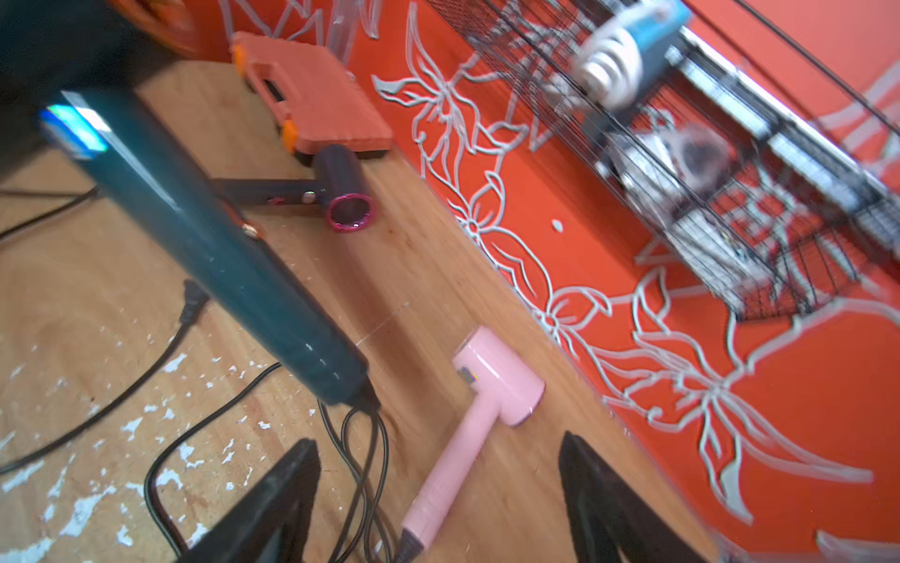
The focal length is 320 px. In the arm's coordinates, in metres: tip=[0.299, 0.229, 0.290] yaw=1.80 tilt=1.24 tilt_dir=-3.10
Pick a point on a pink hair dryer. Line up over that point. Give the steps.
Pink hair dryer: pixel (507, 388)
Where the gripper would land: (294, 533)
Gap right in the picture: about 0.204 m
Gap up in the picture: about 0.140 m
Picture right, in the arm's axes = (cos(yaw), sin(yaw)) = (cos(1.80), sin(1.80)) = (-0.227, 0.974)
Picture up, in the arm's axes = (-sin(yaw), cos(yaw)) = (-0.974, -0.227)
Move = gap right * picture right + gap up * picture up = 0.204 * (-0.227, 0.974) + 0.140 * (-0.974, -0.227) = (-0.183, 0.167) m
Goal = tip + move = (0.299, 0.229) + (-0.183, 0.167) = (0.116, 0.396) m
Distance to move = sqrt((-0.183)^2 + 0.167^2) = 0.248 m
Lined up before moving (within 0.02 m)? 0.248 >= 0.02, so no
